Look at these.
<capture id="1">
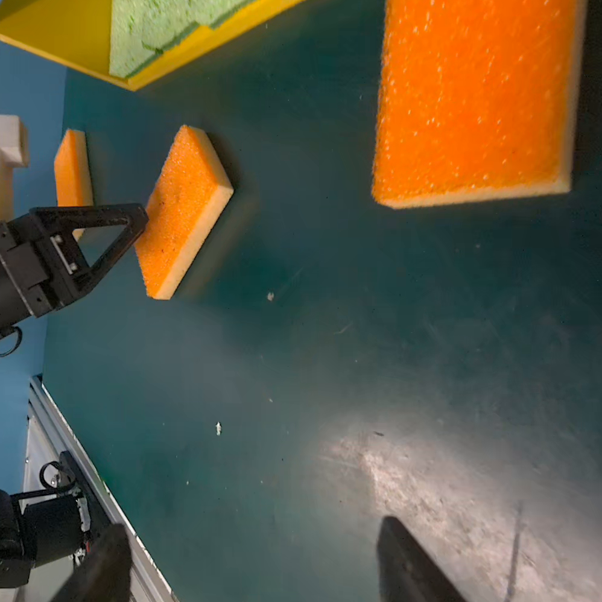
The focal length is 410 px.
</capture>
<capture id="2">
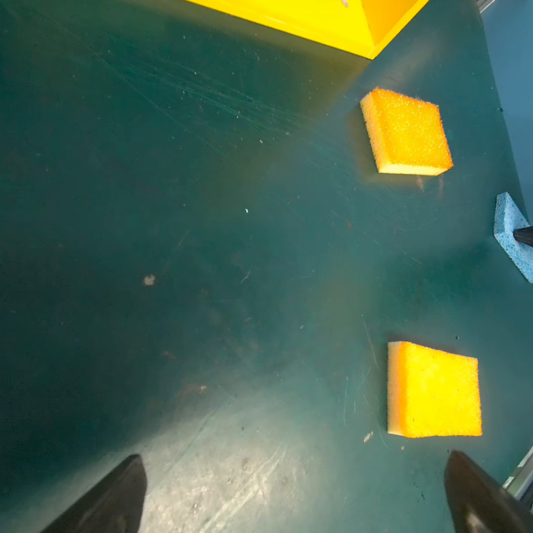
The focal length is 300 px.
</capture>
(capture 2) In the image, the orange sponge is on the right.
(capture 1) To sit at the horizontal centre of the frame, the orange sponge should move left.
